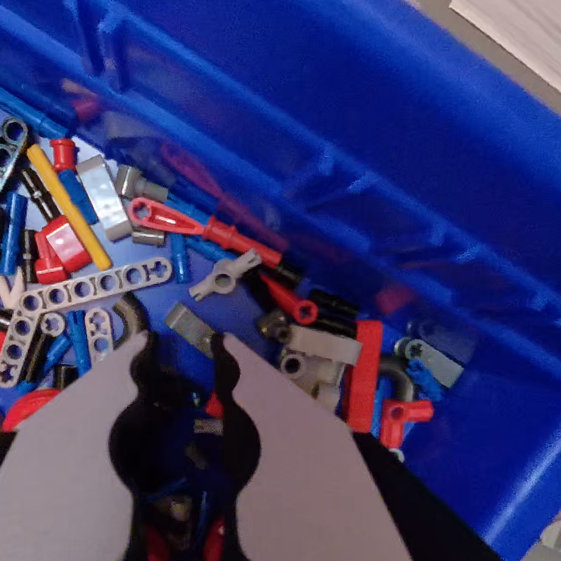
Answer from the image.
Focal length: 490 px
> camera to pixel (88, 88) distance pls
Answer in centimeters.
~10.8 centimeters.
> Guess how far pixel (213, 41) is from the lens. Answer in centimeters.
~7.8 centimeters.
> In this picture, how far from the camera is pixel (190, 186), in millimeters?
~137 millimeters.
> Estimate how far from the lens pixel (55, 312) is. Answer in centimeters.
~14.4 centimeters.
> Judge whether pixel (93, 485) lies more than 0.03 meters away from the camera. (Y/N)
Y.
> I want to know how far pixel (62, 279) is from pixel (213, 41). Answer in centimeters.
~9.1 centimeters.
